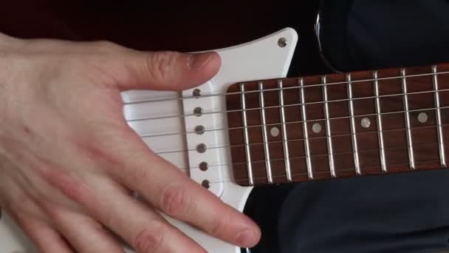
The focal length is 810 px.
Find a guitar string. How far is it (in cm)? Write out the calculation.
Pixel: (312, 137)
Opposite edges: (155, 153), (447, 124)
Apparent size = √((447 - 155)² + (153 - 124)²) = 293 px
Real size ≈ 16.5 cm
Distance = focal length × real size / apparent size = 810 × 16.5 / 293 = 45.6 cm
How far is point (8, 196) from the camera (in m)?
0.50
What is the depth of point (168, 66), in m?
0.45
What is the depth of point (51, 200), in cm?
47.9
